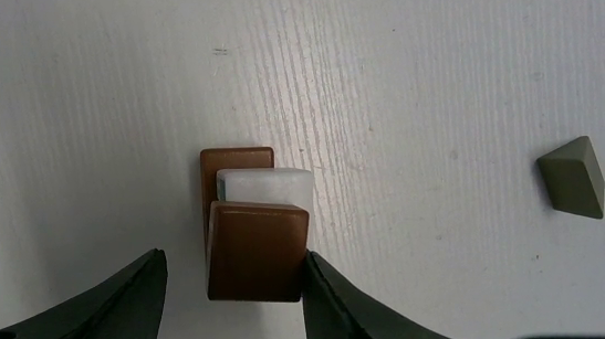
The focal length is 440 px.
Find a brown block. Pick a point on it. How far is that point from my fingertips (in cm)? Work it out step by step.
Where the fingertips would meet: at (233, 261), depth ≈ 14.9 cm
Brown block: at (257, 247), depth ≈ 13.7 cm
Forward = object depth - fingertip depth = 13.7 - 14.9 = -1.2 cm
Right of the fingertips ≈ 0.8 cm
Down from the fingertips ≈ -0.6 cm
Straight-line distance = √(forward² + right² + down²) = √((-1.2)² + 0.8² + (-0.6)²) = 1.6 cm
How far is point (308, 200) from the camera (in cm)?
15.0
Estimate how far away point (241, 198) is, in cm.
14.7
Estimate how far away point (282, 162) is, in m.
0.20
